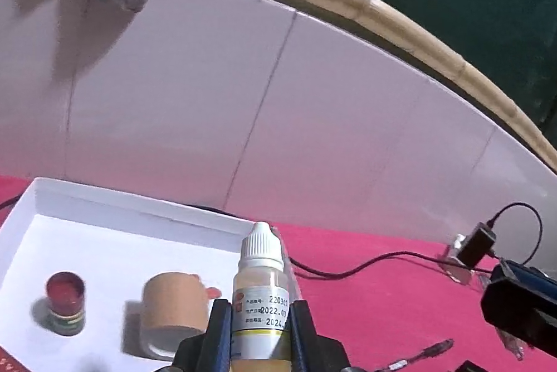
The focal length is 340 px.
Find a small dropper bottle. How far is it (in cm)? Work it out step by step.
Location: (261, 306)
Opposite edges: (232, 304), (290, 304)
Span in the image = 290 - 232 = 58 px
Physical span ≈ 1.9 cm
Distance from the camera = focal length · physical span / span in the image = 340 · 1.9 / 58 = 11.1 cm
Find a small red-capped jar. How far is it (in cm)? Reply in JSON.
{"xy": [66, 303], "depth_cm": 19.6}
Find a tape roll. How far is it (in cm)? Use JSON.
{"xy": [174, 314], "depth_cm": 21.6}
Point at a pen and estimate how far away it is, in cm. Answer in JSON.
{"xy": [424, 353], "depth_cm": 33.1}
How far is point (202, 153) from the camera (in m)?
0.364
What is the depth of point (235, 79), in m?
0.321
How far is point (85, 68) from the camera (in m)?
0.272
